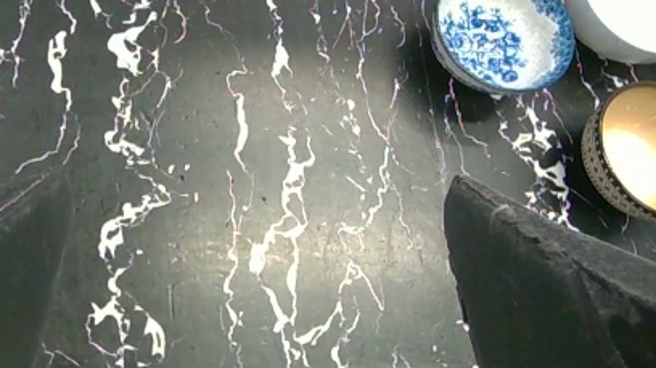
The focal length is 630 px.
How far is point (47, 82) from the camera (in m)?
0.482
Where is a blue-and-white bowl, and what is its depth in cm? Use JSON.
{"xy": [502, 36], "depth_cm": 54.6}
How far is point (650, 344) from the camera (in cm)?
7.1
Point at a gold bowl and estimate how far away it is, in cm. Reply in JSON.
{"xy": [655, 153], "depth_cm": 51.2}
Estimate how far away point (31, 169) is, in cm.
45.6
